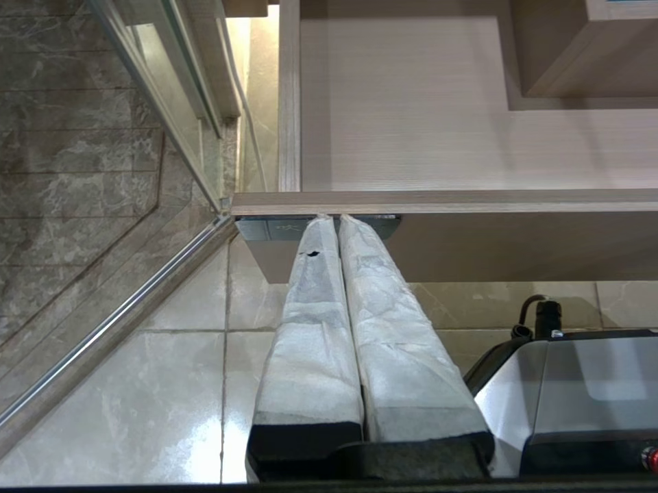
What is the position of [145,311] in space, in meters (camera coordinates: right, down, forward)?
(-0.276, 0.098, 0.639)

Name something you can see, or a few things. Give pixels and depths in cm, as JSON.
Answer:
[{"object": "small black label", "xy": [277, 227], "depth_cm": 26.0}]

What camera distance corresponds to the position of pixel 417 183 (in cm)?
47.2

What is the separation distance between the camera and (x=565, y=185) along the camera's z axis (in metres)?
0.484

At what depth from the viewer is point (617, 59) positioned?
45.5cm

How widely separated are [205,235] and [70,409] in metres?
0.315

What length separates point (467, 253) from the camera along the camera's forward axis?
33.7cm

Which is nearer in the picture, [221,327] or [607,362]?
[607,362]

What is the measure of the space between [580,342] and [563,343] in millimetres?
18

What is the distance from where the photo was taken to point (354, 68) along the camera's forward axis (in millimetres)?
503

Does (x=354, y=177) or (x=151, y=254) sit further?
(x=151, y=254)

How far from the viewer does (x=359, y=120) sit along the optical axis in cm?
48.6

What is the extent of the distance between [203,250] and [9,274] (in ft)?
0.961

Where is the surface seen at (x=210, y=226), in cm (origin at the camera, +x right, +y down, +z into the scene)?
(-18.3, -3.0, 66.3)

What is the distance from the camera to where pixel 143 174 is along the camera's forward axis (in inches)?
27.63

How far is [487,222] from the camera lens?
273mm

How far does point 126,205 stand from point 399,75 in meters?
0.457
